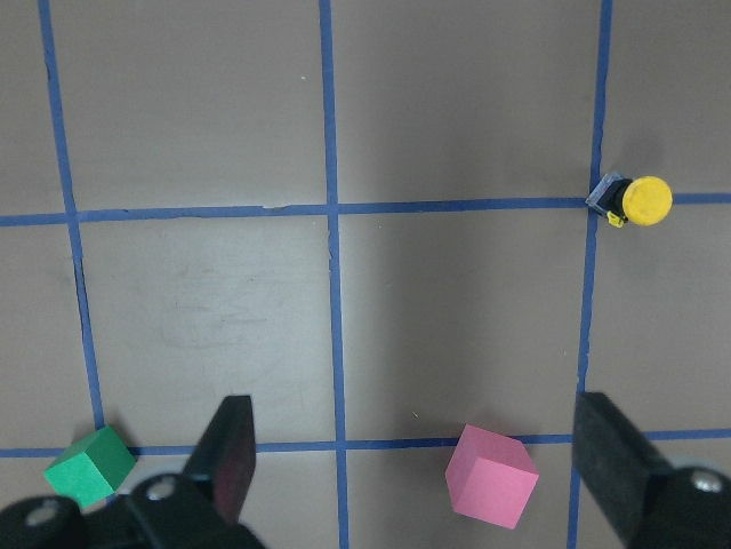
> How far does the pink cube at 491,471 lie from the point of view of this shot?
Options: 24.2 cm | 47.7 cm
47.7 cm
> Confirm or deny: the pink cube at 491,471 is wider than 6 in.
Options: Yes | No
No
